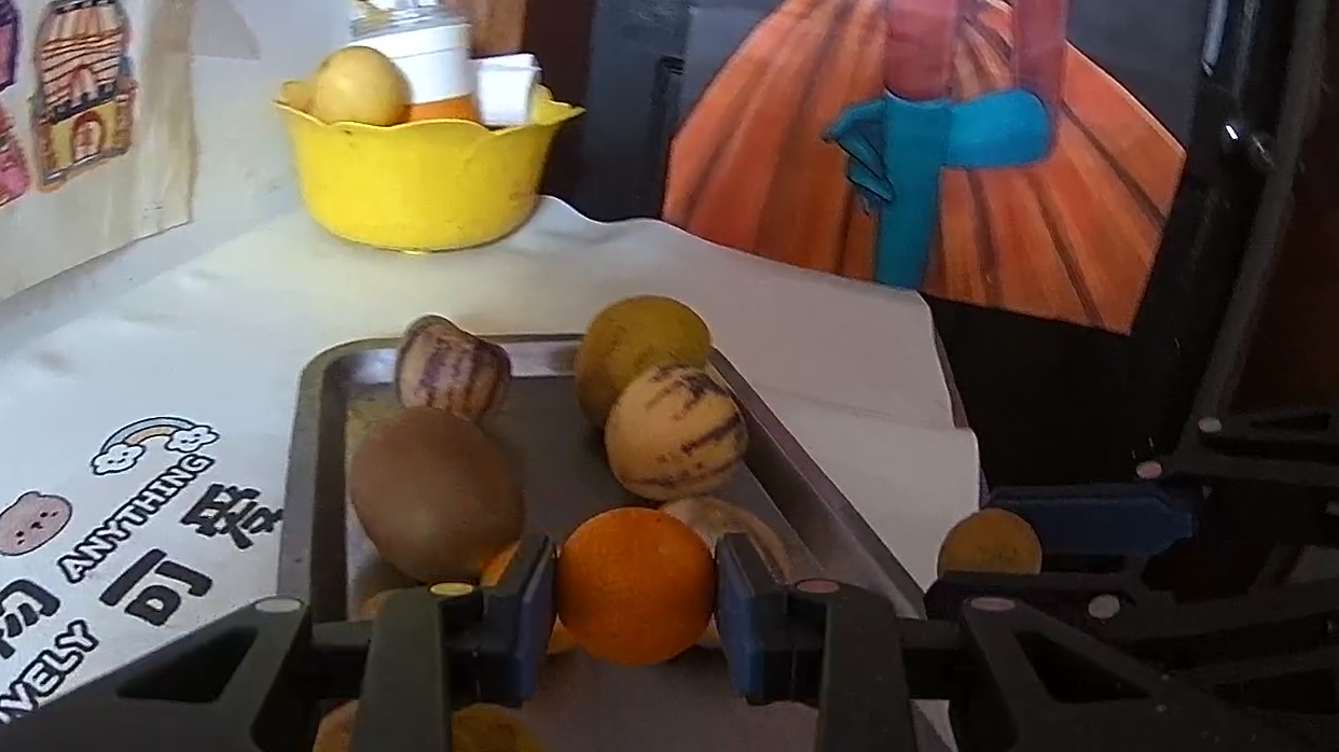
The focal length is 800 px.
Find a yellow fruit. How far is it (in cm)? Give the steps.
Location: (640, 331)
Endpoints: (575, 383), (695, 313)
Size in the image = √((695 − 575)² + (383 − 313)²) = 139 px
Actual size ≈ 6.2 cm
Distance from the camera = focal length × actual size ÷ size in the image = 800 × 6.2 ÷ 139 = 35.7 cm
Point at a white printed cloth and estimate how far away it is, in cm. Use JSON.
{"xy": [72, 511], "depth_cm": 24.3}
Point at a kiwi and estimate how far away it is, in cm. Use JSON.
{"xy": [438, 497], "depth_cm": 23.5}
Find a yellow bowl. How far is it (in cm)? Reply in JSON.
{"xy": [419, 185], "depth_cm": 47.0}
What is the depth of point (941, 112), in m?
0.778
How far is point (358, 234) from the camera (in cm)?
49.4
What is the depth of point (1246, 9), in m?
0.658
